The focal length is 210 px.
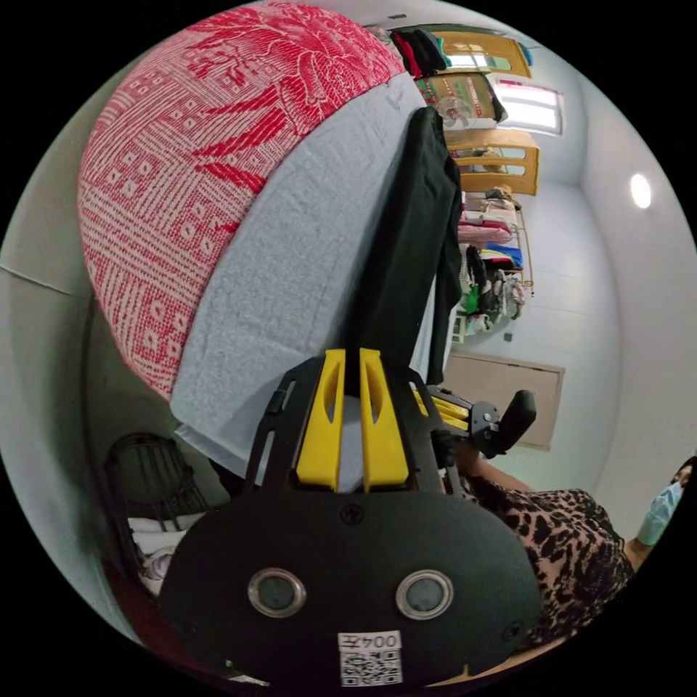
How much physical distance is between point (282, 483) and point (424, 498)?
44 millimetres

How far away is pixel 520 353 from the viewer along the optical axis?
7.294 feet

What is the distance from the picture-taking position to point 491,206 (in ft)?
6.607

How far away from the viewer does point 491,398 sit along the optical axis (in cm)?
240.8

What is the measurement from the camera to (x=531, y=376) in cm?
211.8

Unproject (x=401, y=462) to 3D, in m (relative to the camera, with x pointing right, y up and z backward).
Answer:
(0.017, -0.038, -0.066)

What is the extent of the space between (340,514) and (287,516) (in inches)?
0.57

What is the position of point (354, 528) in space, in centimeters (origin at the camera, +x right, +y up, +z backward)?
(0.0, -4.5, -4.2)

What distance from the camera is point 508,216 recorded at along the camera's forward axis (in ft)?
6.199

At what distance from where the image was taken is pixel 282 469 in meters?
0.061

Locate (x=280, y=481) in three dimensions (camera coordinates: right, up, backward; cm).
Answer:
(-2.4, -4.1, -5.8)

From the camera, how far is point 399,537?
4.0cm

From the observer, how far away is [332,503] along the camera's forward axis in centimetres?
4.8

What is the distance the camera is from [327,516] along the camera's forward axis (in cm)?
4.5
